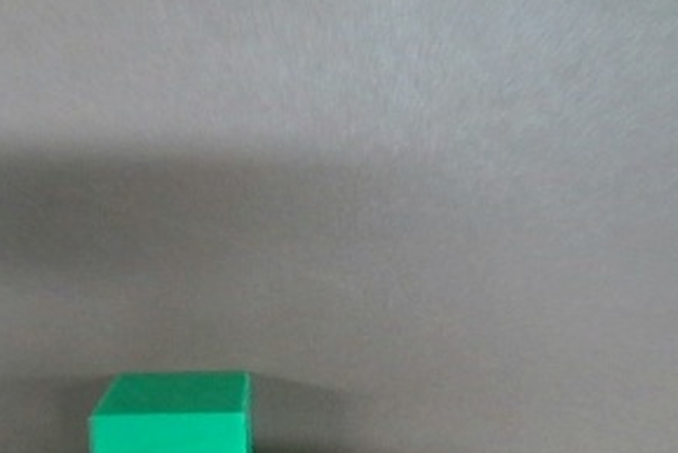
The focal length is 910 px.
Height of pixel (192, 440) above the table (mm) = 34
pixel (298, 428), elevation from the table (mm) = 0
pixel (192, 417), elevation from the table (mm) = 34
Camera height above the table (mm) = 224
